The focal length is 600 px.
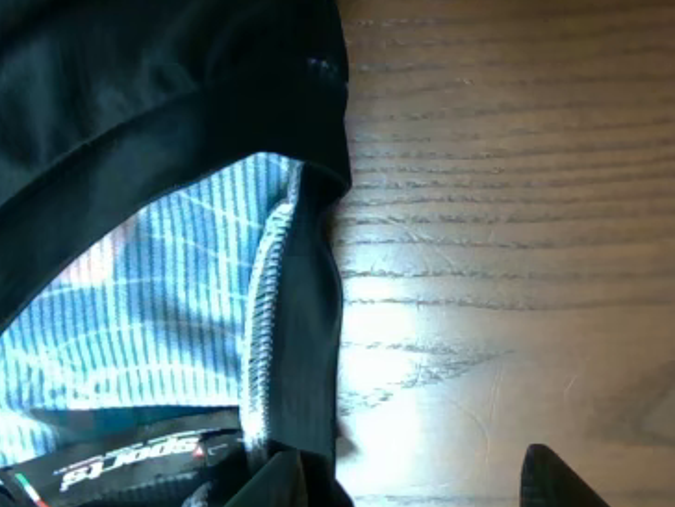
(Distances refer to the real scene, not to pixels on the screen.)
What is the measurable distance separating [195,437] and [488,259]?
0.287 ft

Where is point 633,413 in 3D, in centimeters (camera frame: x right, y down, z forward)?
(9.5, 5.1, 18.2)

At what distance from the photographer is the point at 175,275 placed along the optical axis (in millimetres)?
137

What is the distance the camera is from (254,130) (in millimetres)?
123

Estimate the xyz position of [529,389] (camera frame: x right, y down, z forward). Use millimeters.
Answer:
(59, 42, 178)

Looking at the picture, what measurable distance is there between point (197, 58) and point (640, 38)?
0.321 feet

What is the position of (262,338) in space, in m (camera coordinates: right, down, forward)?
(-0.016, 0.019, 0.134)

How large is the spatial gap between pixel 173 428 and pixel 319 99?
8.6 centimetres

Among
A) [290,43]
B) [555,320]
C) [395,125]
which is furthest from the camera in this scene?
[555,320]

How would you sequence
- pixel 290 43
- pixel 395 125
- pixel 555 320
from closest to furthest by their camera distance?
pixel 290 43
pixel 395 125
pixel 555 320

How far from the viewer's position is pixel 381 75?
0.456 feet

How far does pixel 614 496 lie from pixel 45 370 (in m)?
0.183

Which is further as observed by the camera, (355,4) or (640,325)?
(640,325)

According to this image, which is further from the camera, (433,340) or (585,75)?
(433,340)

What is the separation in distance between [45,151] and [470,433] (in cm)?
14.0

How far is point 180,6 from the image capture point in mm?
120

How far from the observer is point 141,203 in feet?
0.417

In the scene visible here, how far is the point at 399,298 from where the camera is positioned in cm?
16.5

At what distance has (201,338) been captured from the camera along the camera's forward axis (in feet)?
0.464

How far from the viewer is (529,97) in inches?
5.51

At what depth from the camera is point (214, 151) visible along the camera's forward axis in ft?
0.401

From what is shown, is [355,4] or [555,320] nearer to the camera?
[355,4]
